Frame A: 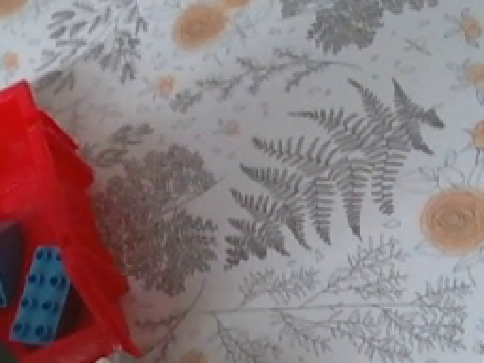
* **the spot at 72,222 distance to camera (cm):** 41.9
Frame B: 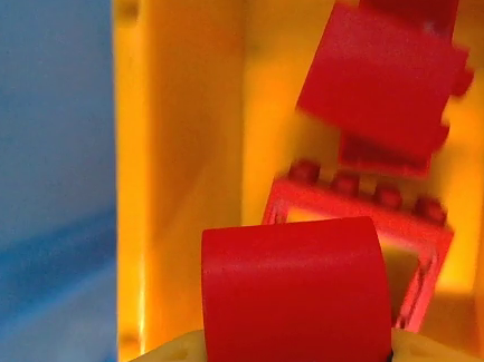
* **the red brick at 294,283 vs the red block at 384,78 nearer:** red brick
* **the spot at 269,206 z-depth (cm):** 15.3
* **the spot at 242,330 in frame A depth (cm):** 42.5
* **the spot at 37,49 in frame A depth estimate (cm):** 58.1
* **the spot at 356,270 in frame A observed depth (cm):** 42.2
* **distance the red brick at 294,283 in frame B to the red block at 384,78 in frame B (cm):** 6.9
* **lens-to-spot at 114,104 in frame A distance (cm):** 53.2
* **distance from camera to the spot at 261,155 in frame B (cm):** 18.2
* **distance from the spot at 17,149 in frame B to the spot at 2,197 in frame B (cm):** 1.3
